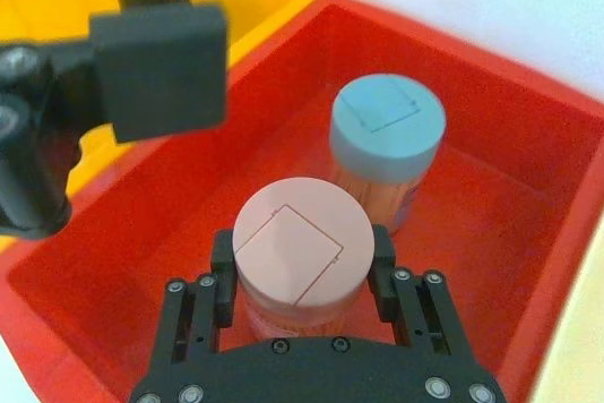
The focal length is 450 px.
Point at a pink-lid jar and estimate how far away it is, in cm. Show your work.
Location: (301, 232)
Opposite edges: (236, 260), (373, 253)
Apparent size = √((373 − 236)² + (260 − 253)²) = 137 px
True size ≈ 4.6 cm
Distance from the camera = focal length × true size ÷ apparent size = 450 × 4.6 ÷ 137 = 15.1 cm
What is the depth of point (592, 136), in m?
0.220
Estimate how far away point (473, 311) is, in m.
0.225
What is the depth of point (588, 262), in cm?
16.1
